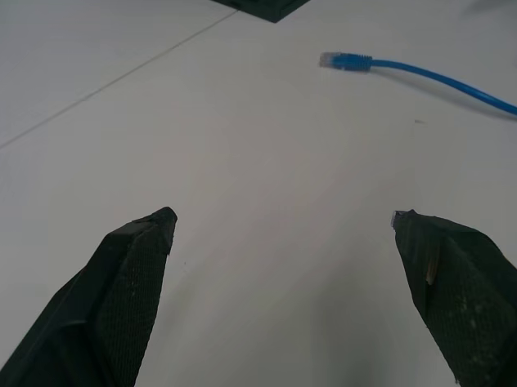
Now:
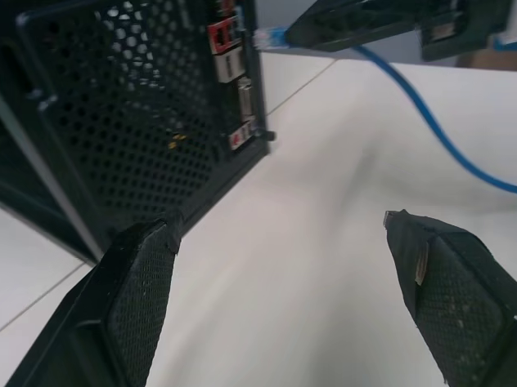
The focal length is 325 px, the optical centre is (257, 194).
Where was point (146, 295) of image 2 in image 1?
on the gripper
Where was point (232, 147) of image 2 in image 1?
out of view
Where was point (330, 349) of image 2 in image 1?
[418, 57]
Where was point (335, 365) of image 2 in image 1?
[421, 63]
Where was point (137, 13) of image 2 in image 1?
out of view
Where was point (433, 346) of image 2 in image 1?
on the gripper
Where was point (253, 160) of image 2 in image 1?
out of view
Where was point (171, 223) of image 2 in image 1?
on the gripper
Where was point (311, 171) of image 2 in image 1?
out of view
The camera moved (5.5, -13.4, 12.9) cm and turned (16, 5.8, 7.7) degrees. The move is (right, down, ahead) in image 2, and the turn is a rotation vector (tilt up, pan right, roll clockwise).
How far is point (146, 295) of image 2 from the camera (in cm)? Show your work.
Same point in image 1: it moves with the camera, so can't triangulate
Depth ≈ 7.5 cm
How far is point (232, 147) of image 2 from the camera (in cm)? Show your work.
Same point in image 1: out of view, so can't triangulate
Depth ≈ 27.7 cm
